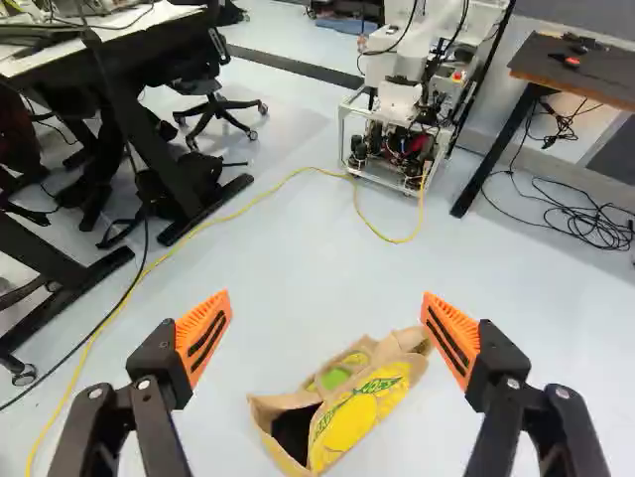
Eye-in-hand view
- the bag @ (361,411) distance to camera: 25.1 in
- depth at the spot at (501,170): 54.3 in
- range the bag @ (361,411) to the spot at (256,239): 31.7 in
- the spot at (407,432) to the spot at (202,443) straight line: 24.2 in
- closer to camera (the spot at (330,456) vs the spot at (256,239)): the spot at (330,456)
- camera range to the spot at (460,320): 5.6 in
